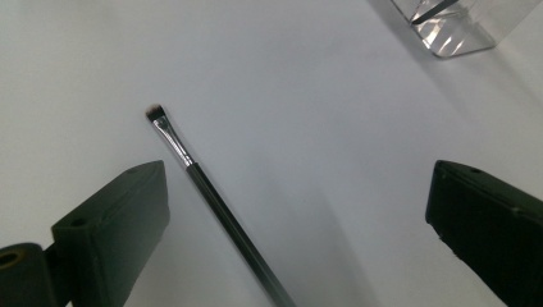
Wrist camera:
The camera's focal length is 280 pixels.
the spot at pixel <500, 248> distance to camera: 0.07 m
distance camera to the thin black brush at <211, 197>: 0.16 m
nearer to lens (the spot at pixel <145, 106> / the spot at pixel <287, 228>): The spot at pixel <287, 228>
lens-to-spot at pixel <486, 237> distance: 0.07 m
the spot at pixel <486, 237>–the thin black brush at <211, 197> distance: 0.12 m
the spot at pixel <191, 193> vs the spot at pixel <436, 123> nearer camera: The spot at pixel <191, 193>
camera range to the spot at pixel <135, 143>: 0.17 m
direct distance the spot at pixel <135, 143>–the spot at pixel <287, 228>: 0.11 m
